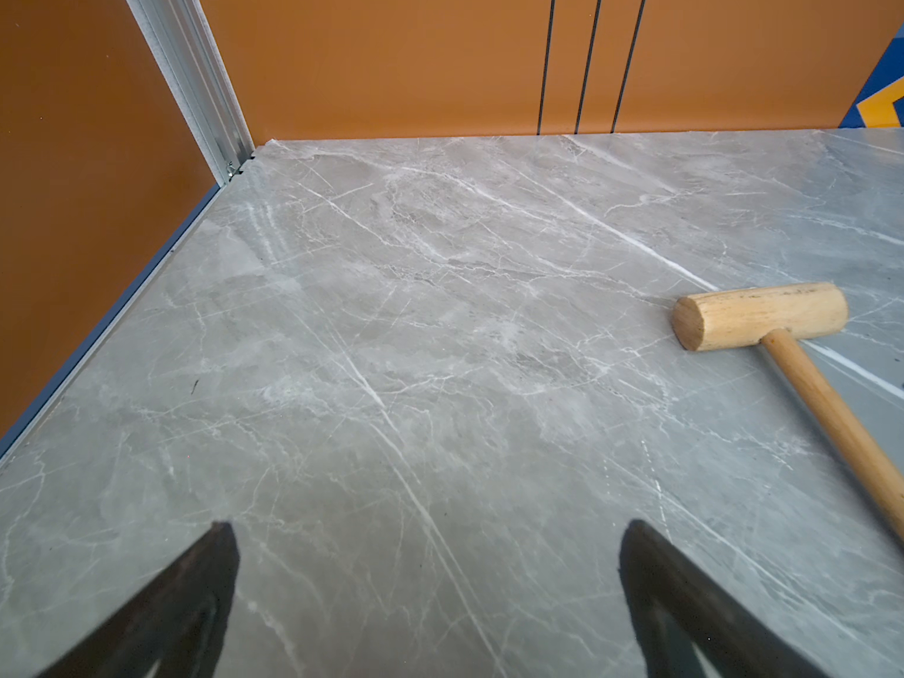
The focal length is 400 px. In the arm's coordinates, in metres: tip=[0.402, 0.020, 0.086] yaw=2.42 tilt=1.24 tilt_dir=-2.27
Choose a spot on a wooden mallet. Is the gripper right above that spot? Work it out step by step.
Wooden mallet: at (760, 314)
Where the gripper would land: (440, 614)
Gap right in the picture ≈ 0.160 m
Gap up in the picture ≈ 0.104 m
Picture right, in the arm's axes = (cos(yaw), sin(yaw)) = (cos(2.42), sin(2.42)) = (-0.751, 0.661)
Picture up, in the arm's axes = (-sin(yaw), cos(yaw)) = (-0.661, -0.751)
Move = gap right × picture right + gap up × picture up = 0.160 × (-0.751, 0.661) + 0.104 × (-0.661, -0.751) = (-0.189, 0.028) m
Target = tip + move = (0.402, 0.020) + (-0.189, 0.028) = (0.213, 0.048) m
Distance to move = √((-0.189)² + 0.028²) = 0.191 m
Lined up (within 0.02 m)? 0.191 ≥ 0.02, so no
